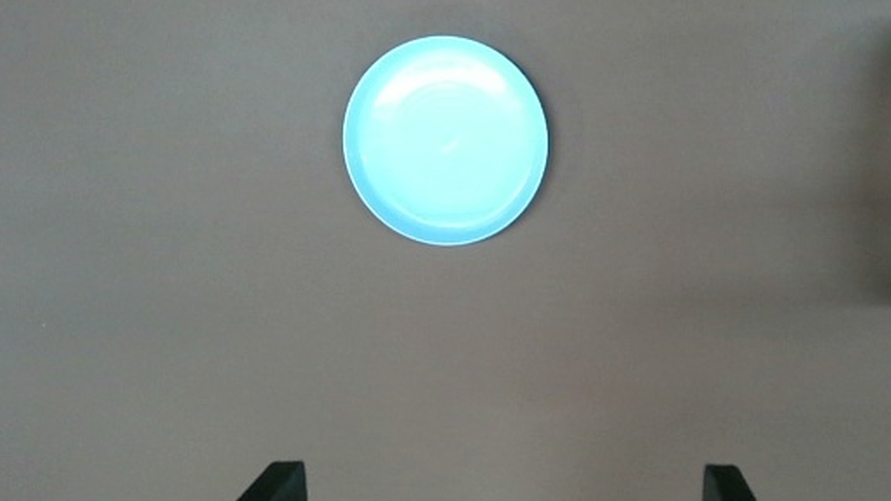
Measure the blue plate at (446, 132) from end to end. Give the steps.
Actual span ≈ 18.5 cm
Endpoints: (445, 37), (445, 245)
Apparent span = 245 - 37 = 208 px
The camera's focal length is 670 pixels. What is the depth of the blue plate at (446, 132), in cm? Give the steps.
Depth = focal length * actual span / apparent span = 670 * 18.5 / 208 = 59.6 cm
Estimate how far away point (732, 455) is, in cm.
65.9
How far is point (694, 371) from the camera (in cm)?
64.5
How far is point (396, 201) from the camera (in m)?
0.626
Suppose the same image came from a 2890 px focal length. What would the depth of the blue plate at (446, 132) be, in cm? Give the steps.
Depth = focal length * actual span / apparent span = 2890 * 18.5 / 208 = 257.0 cm
